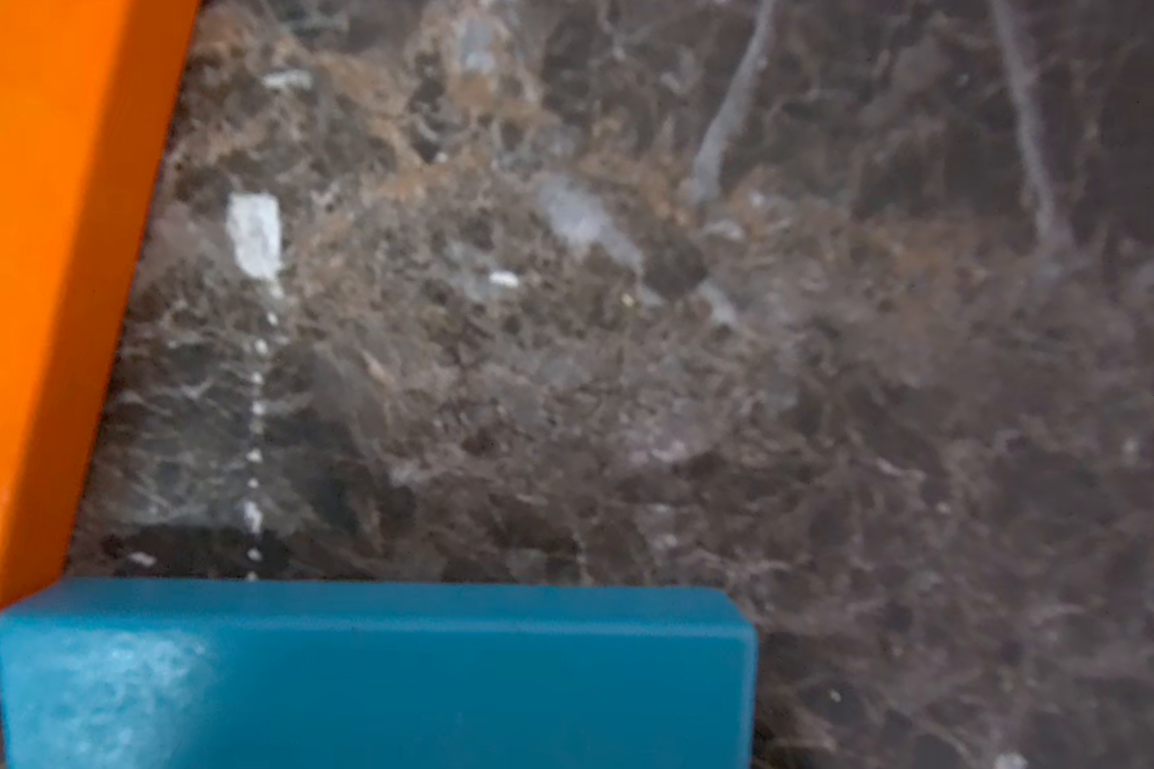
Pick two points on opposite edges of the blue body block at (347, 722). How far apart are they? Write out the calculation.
True size ≈ 8.6 cm
Edge pixels: (3, 717), (751, 730)
Size in the image = √((751 - 3)² + (730 - 717)²) = 748 px
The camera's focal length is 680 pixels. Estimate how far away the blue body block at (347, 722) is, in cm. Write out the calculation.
Distance from the camera = focal length · true size / size in the image = 680 · 8.6 / 748 = 7.8 cm
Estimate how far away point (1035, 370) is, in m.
0.087
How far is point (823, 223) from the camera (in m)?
0.085
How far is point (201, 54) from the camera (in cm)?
8.4
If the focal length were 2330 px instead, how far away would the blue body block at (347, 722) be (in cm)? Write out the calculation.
Distance from the camera = focal length · true size / size in the image = 2330 · 8.6 / 748 = 26.8 cm
